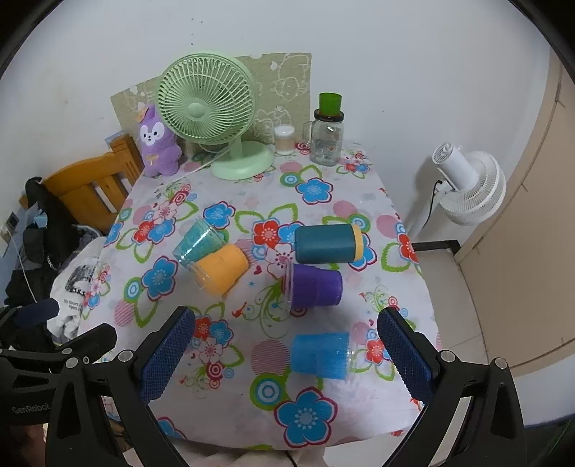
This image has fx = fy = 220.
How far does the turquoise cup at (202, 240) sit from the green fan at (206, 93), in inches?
10.4 in
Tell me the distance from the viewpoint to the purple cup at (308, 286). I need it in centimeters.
28.9 cm
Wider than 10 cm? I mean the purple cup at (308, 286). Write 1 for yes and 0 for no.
0
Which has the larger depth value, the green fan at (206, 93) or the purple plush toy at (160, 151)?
The purple plush toy
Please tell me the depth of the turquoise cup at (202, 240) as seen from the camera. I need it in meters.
0.345 m
